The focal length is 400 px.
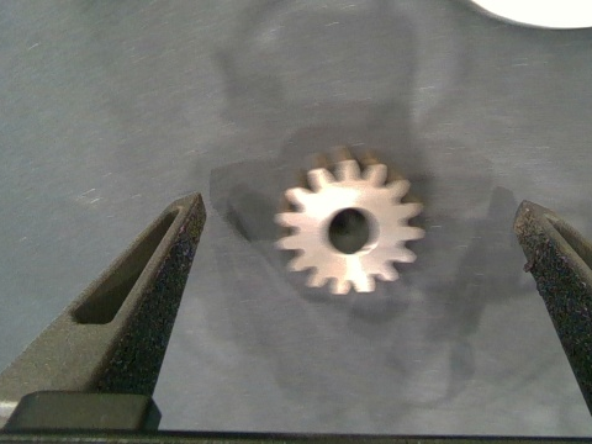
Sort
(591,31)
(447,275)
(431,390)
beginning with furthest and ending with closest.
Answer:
1. (431,390)
2. (447,275)
3. (591,31)

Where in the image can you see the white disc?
(574, 10)

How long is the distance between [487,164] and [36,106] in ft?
0.48

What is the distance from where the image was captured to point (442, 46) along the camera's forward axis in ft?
0.40

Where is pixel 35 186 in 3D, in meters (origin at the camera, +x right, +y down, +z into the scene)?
(-0.086, -0.012, 0.138)

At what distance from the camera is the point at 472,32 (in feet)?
0.39

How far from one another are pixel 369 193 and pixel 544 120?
0.07 m

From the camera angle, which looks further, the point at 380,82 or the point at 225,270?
the point at 225,270

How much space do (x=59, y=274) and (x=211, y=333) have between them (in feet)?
0.19

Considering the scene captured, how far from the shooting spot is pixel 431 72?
4.87 inches

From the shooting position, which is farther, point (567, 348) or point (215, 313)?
point (215, 313)

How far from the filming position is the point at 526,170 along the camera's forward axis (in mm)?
135

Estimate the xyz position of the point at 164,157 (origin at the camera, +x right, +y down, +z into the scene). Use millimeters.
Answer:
(-43, -21, 134)

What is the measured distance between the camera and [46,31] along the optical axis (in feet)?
0.40

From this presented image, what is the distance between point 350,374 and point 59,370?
0.12 metres

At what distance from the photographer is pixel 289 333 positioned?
6.30 inches

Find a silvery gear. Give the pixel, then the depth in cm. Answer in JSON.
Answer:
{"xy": [349, 228], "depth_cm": 12.5}

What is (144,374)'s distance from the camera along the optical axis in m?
0.09

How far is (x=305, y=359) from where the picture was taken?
0.17m
